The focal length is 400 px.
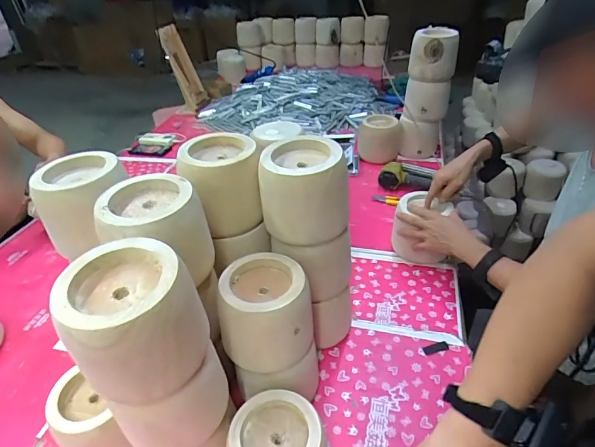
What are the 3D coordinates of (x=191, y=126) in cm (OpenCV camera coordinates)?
(-45.1, -41.1, 169.3)

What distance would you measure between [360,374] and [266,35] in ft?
5.78

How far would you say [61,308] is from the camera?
0.37 meters

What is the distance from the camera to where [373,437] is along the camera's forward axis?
24.86 inches

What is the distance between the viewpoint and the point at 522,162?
60.99 inches

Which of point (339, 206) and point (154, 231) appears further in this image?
point (339, 206)

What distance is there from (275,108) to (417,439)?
130.0cm

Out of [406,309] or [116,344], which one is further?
[406,309]

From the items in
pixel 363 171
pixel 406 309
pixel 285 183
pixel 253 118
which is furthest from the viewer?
pixel 253 118

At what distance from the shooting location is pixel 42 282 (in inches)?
38.74

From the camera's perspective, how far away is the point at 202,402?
469 mm

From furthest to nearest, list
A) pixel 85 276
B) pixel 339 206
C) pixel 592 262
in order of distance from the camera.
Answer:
pixel 339 206 > pixel 85 276 > pixel 592 262

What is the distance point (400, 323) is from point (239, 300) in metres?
0.41

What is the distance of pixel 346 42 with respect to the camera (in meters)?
1.95

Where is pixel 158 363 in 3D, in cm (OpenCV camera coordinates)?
(-13.5, 13.6, 38.6)

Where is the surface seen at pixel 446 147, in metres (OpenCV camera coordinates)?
(0.876, -0.448, 2.333)

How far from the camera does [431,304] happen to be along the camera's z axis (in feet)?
2.78

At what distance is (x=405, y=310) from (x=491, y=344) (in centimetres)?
44.4

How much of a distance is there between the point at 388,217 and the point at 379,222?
0.100 ft

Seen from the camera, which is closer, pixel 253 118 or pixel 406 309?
pixel 406 309

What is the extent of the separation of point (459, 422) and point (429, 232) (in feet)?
1.66

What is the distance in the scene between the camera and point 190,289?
434mm

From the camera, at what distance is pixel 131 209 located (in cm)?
51.3
